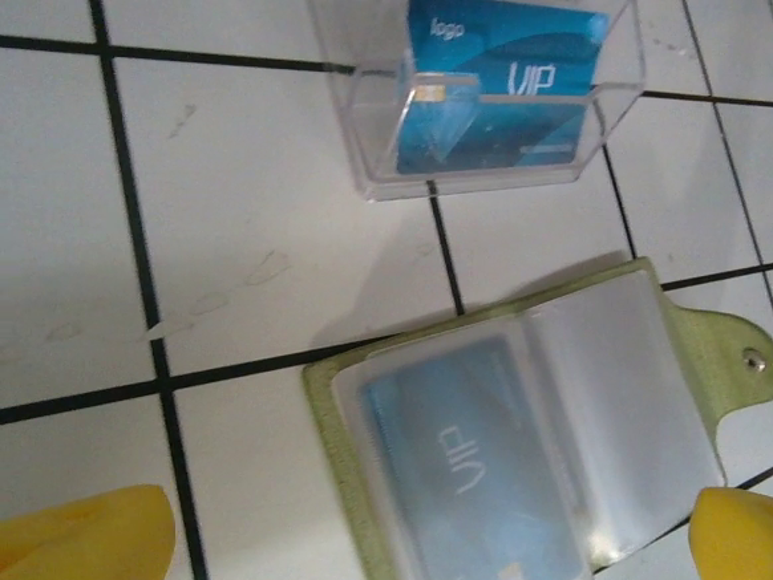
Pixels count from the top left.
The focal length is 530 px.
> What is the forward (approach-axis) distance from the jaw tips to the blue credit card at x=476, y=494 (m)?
Approximately 0.057 meters.
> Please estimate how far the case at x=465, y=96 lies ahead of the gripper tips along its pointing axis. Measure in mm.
Looks like 116 millimeters.
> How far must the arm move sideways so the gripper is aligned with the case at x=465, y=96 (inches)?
About 0.5 inches right.
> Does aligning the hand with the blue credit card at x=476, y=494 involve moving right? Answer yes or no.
Yes
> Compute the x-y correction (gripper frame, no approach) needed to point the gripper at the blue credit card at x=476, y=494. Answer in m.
The gripper should go 0.015 meters right and 0.051 meters down.
